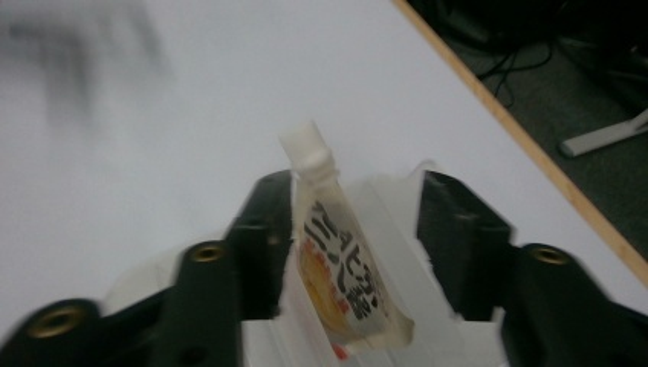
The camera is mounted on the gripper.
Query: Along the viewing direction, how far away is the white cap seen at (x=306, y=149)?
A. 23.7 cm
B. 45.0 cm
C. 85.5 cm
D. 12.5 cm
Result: D
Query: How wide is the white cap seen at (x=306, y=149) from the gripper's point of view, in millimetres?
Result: 15 mm
